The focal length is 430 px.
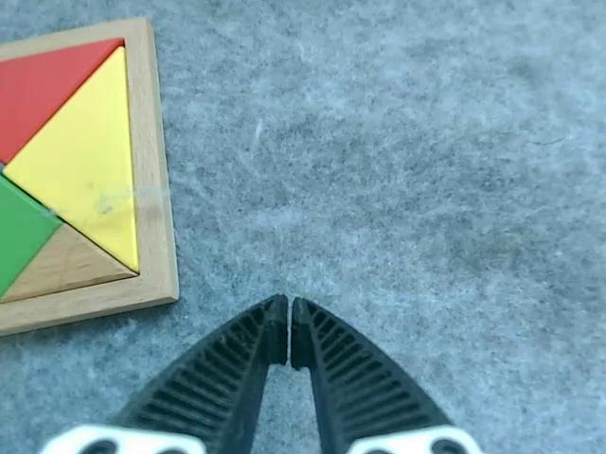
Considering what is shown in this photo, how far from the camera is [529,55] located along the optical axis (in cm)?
16.9

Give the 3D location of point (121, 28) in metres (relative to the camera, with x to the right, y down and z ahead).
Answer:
(-0.080, -0.082, 0.177)

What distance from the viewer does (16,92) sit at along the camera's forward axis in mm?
169

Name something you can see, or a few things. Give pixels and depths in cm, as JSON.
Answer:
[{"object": "yellow triangle", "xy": [80, 165], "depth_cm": 15.8}, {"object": "square wooden tray", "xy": [152, 190], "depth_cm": 15.6}]

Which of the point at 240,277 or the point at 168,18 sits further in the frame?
the point at 168,18

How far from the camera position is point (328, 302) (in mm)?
147

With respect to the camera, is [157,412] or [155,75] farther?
[155,75]

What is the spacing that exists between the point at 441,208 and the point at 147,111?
117mm

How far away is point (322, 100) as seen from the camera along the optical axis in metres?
0.168

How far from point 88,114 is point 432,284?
0.143 metres

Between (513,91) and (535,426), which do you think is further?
(513,91)

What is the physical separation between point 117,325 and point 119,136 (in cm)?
7.0

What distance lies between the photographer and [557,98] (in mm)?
162

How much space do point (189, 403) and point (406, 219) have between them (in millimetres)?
96

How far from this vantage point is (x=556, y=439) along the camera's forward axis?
0.131 meters

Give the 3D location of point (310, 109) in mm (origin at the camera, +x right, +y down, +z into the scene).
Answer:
(-2, -46, 167)

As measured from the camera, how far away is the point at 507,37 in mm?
172

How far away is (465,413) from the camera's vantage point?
13.5cm
